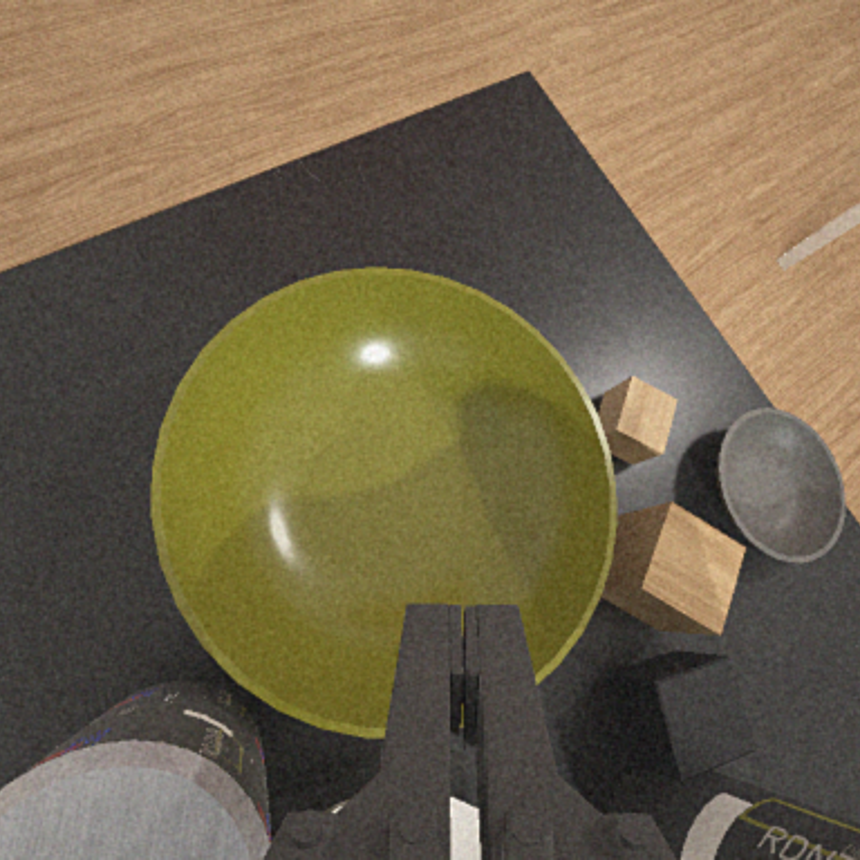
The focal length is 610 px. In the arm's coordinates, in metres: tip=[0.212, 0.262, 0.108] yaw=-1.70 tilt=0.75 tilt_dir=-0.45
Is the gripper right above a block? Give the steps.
Block: pixel (637, 419)
Going straight down, the gripper lands at: (364, 625)
Offset right in the picture ≈ 0.127 m
Offset up in the picture ≈ 0.099 m
Picture right, in the arm's axes = (cos(yaw), sin(yaw)) = (cos(-1.70), sin(-1.70)) = (-0.129, -0.992)
Picture up, in the arm's axes = (-sin(yaw), cos(yaw)) = (0.992, -0.129)
Move = offset right × picture right + offset up × picture up = 0.127 × (-0.129, -0.992) + 0.099 × (0.992, -0.129) = (0.082, -0.139) m
Target = tip + move = (0.212, 0.262) + (0.082, -0.139) = (0.294, 0.123) m
Length of the move = √(0.082² + (-0.139)²) = 0.161 m
Lined up (within 0.02 m)? 0.161 ≥ 0.02, so no
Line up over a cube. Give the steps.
Cube: pixel (672, 569)
Going straight down, the gripper lands at: (364, 625)
Offset right in the picture ≈ 0.129 m
Offset up in the picture ≈ 0.026 m
Picture right, in the arm's axes = (cos(yaw), sin(yaw)) = (cos(-1.70), sin(-1.70)) = (-0.129, -0.992)
Picture up, in the arm's axes = (-sin(yaw), cos(yaw)) = (0.992, -0.129)
Move = offset right × picture right + offset up × picture up = 0.129 × (-0.129, -0.992) + 0.026 × (0.992, -0.129) = (0.009, -0.131) m
Target = tip + move = (0.212, 0.262) + (0.009, -0.131) = (0.221, 0.131) m
Length of the move = √(0.009² + (-0.131)²) = 0.131 m
Already lined up (within 0.02 m)? 0.131 ≥ 0.02, so no
